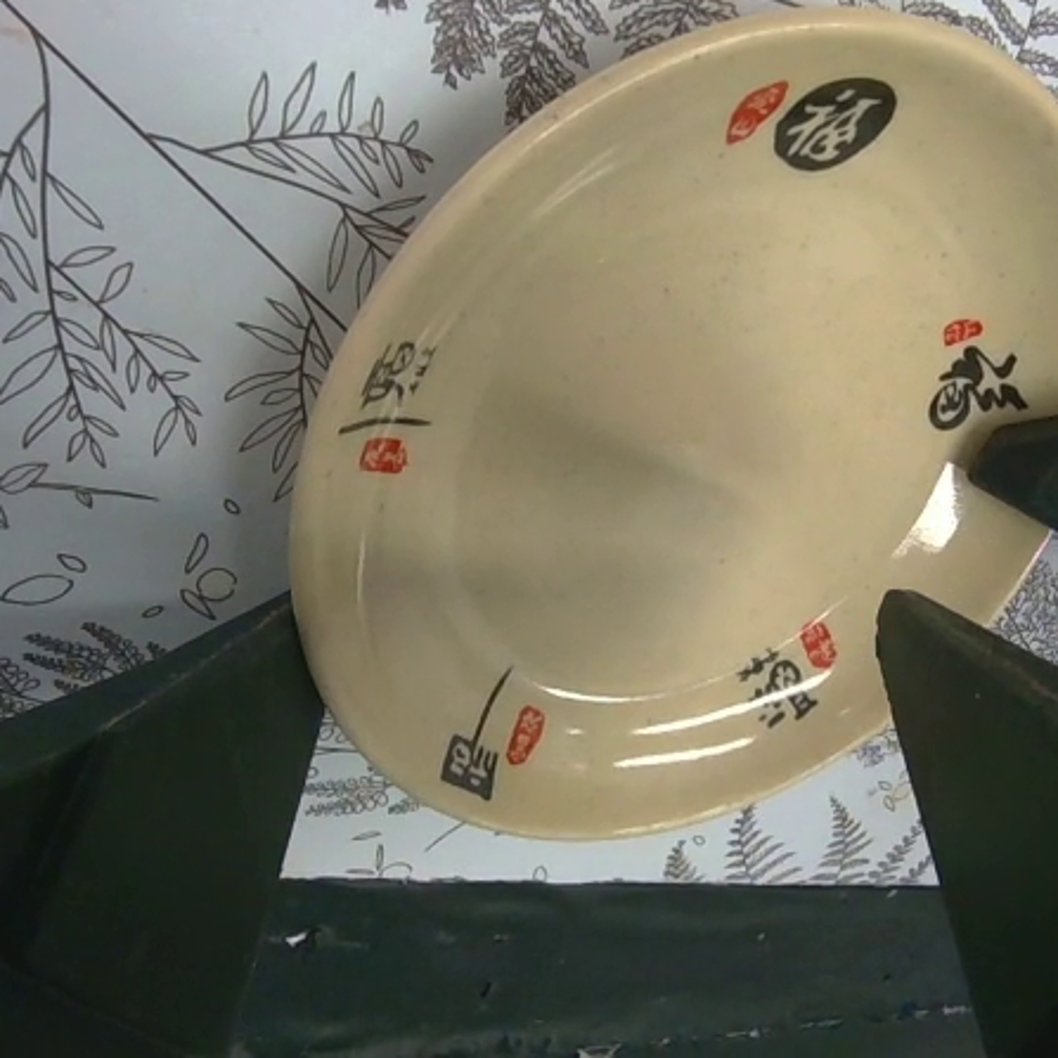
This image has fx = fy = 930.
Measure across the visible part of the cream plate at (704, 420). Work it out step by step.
True span ~ 14.1 cm
Opposite edges: (364, 754), (1042, 90)
Span in the image = sqrt((1042 - 364)**2 + (754 - 90)**2) = 949 px
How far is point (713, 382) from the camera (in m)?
0.155
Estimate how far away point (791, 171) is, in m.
0.137
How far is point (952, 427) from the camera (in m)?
0.183
